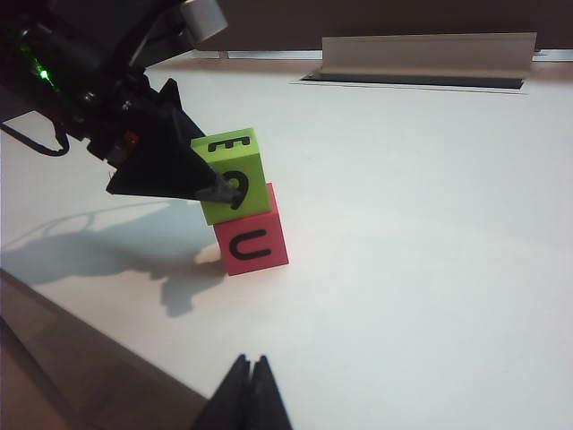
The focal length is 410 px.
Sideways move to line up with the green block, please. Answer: left: 38mm
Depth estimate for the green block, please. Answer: about 287mm
